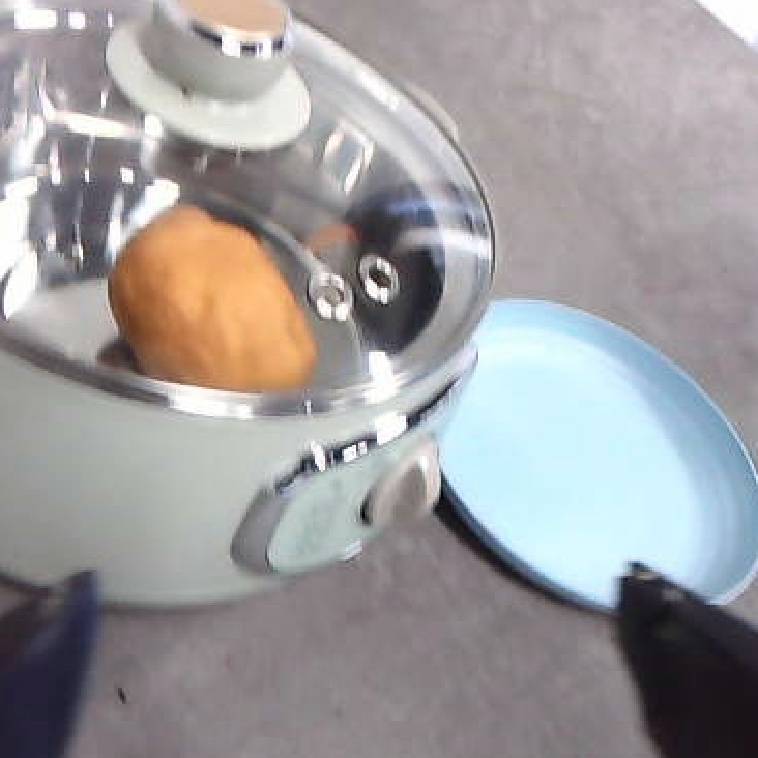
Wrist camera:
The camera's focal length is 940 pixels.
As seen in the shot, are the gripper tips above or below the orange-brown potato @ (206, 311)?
Below.

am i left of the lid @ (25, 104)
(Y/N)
N.

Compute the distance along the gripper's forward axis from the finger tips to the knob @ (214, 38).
19.9cm.

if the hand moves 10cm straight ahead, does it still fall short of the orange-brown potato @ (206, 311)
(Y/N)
Y.

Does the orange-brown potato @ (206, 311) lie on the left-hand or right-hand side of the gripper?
Left.

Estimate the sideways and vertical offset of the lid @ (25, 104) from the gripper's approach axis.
13.5cm left, 5.3cm up.

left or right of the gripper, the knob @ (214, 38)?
Left.

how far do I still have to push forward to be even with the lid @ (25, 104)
28.3cm.

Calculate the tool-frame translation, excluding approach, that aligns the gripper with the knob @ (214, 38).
4.5cm left, 7.7cm up.

